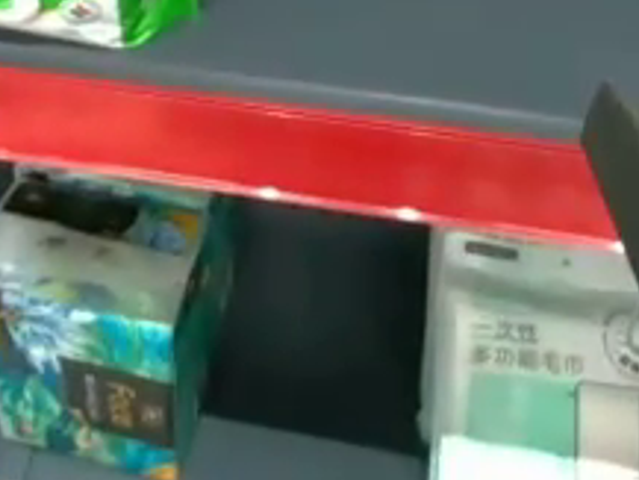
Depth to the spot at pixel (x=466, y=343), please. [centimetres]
69.7
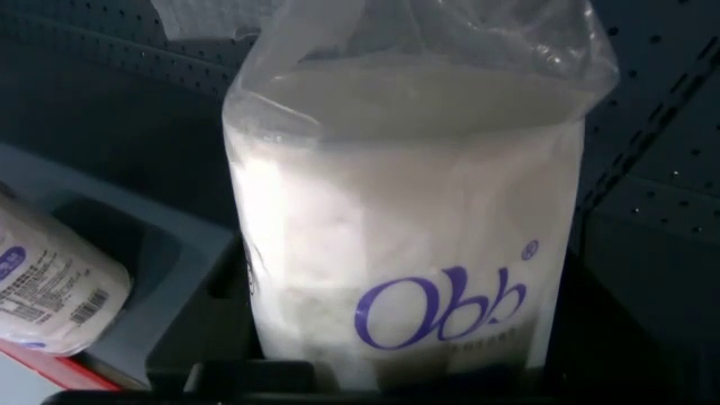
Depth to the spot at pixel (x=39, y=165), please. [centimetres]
41.1
